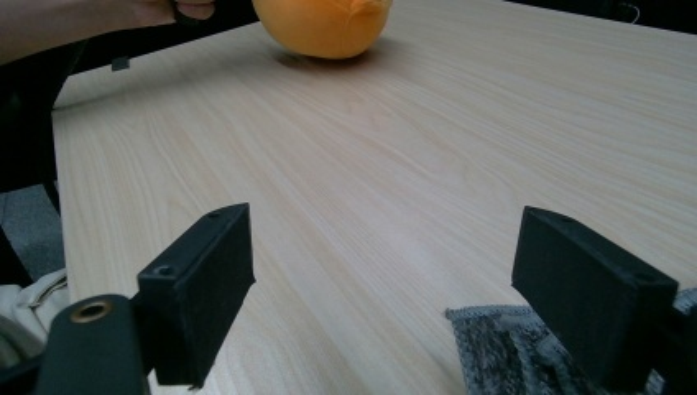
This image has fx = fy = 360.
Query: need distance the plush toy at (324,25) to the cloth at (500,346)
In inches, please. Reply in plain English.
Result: Looks like 13.4 inches.
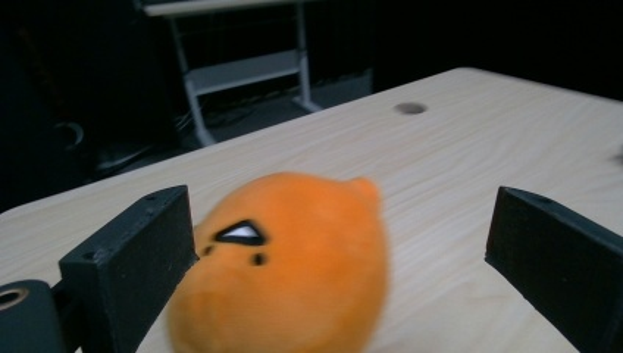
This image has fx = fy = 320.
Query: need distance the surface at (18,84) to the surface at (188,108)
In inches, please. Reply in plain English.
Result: Looks like 40.9 inches.
